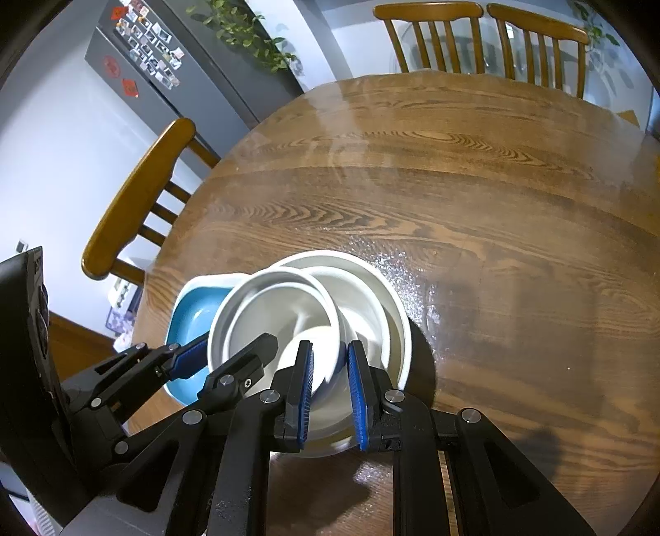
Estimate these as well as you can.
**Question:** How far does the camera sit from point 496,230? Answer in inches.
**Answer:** I'd estimate 7.6 in.

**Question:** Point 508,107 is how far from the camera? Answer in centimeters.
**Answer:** I'd estimate 24.4 cm.

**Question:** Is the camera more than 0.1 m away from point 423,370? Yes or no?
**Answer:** Yes

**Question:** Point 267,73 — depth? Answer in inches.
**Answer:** 37.2 in.

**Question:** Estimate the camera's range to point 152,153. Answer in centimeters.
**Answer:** It's 44.2 cm away.

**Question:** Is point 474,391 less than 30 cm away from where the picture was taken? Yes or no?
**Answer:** Yes

